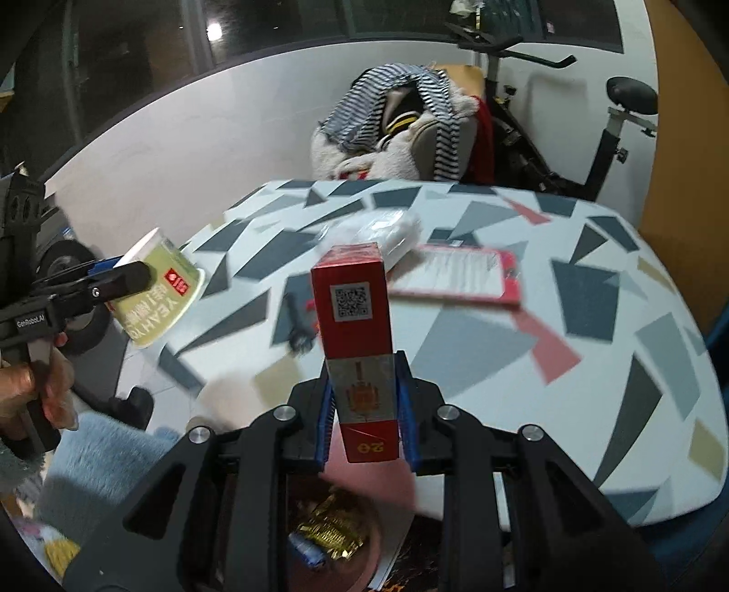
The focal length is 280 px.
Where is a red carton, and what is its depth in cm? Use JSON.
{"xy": [347, 280], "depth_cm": 8.4}
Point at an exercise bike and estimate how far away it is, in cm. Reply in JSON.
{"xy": [520, 163], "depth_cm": 94.9}
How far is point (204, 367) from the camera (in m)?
0.277
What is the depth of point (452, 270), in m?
0.315
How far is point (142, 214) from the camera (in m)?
0.954
